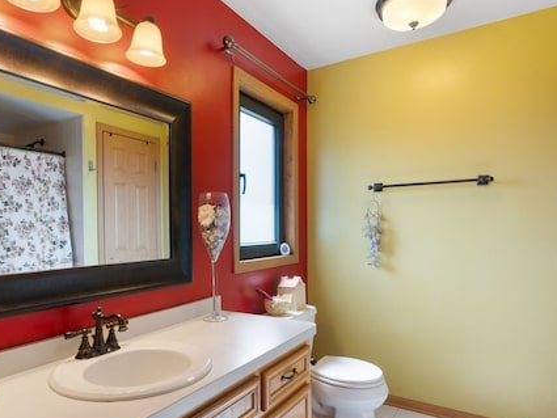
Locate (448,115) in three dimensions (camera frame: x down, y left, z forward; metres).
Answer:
(-0.55, -1.01, 2.45)

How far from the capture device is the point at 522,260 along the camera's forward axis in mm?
2249

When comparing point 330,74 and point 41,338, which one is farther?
point 330,74

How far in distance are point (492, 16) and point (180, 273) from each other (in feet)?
7.27

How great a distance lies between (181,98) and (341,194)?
1414mm

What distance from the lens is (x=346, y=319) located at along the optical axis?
104 inches

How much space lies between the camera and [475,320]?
2.34 metres

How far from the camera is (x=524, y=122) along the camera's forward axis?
7.47 ft

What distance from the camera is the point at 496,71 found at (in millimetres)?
2361

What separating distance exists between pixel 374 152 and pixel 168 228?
160 centimetres

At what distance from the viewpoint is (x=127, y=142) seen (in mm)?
1399

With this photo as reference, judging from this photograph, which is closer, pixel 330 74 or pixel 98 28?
pixel 98 28

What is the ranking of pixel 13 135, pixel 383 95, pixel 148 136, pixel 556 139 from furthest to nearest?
pixel 383 95, pixel 556 139, pixel 148 136, pixel 13 135

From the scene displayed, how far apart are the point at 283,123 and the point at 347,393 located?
5.80ft

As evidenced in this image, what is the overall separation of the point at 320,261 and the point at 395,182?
0.74m

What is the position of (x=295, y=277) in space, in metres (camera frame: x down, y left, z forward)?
(0.45, -0.10, 2.45)

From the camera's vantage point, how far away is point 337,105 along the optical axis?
277cm

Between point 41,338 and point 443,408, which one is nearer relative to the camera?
point 41,338

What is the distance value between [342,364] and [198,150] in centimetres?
145

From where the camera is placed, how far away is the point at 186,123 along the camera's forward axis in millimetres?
1676

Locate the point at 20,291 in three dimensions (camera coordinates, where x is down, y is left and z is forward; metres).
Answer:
(0.24, 0.75, 0.99)

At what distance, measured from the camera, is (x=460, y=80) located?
244cm

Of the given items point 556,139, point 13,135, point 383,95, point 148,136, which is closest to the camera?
point 13,135
